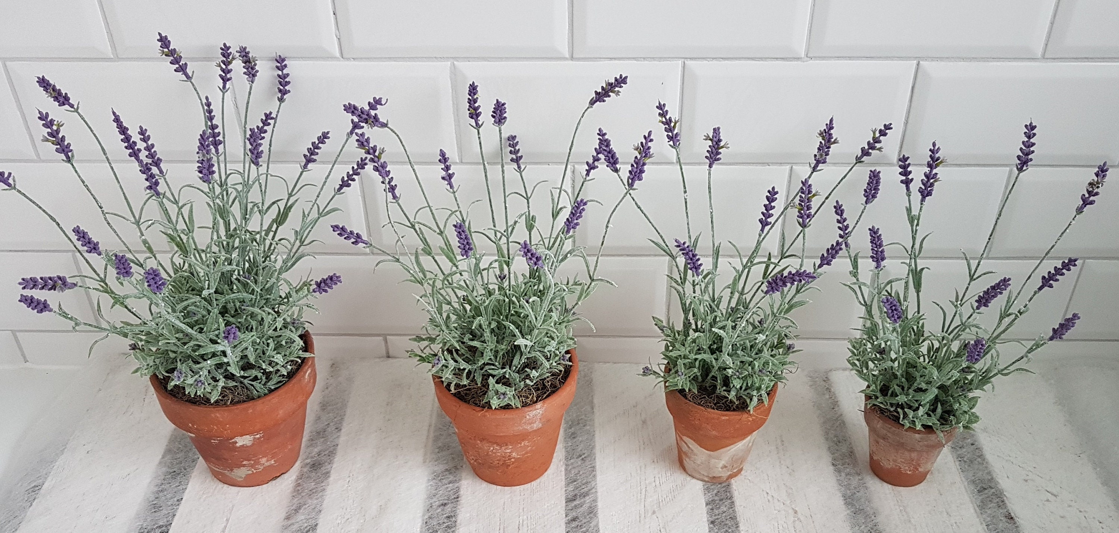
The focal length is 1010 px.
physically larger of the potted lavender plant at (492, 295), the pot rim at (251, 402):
The potted lavender plant
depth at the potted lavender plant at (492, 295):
0.86 metres
